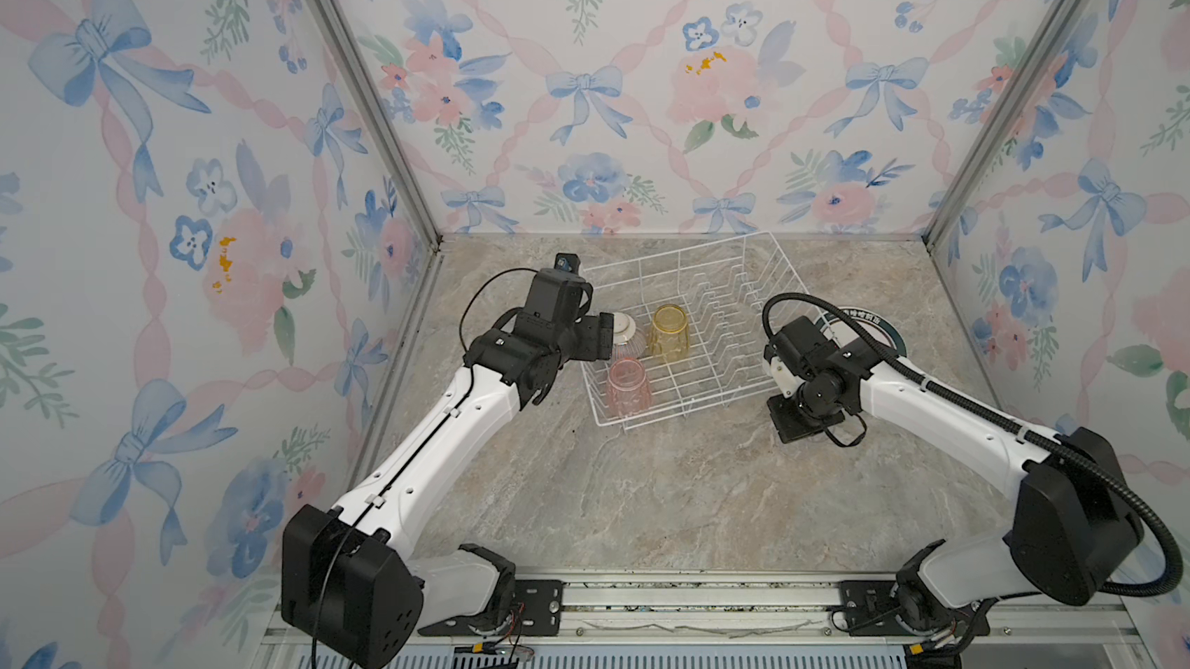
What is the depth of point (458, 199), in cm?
118.0
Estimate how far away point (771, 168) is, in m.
1.123
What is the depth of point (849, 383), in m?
0.599
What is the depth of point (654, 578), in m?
0.792
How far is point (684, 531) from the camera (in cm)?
82.4
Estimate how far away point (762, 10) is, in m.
0.885
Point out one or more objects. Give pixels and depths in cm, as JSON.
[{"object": "pink glass cup", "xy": [628, 392], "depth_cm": 87.1}]
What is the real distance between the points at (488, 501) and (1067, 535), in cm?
76.0
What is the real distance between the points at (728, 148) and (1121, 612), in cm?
98.0
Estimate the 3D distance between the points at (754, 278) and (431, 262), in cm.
75.2
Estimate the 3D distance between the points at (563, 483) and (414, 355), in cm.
41.4
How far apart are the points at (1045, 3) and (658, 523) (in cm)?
105.8
